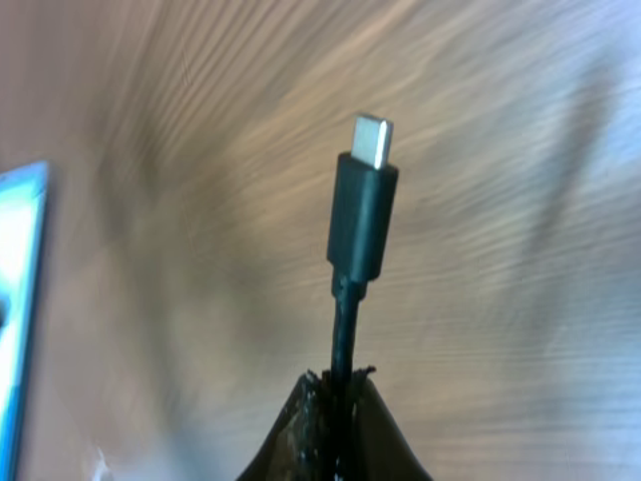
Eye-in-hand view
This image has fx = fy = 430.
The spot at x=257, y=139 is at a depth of 256 millimetres.
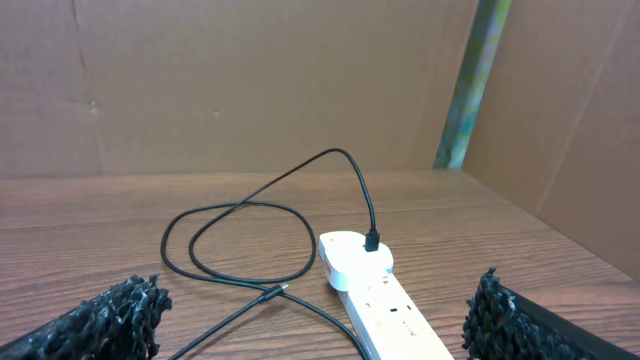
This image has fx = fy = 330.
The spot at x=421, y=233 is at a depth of 476 millimetres.
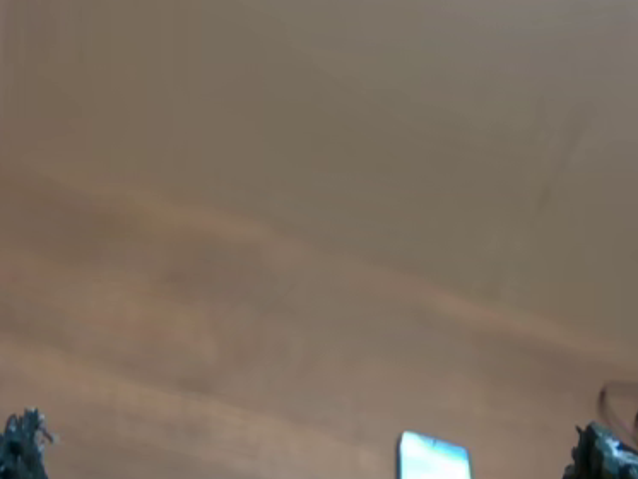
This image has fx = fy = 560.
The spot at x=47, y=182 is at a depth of 782 millimetres.
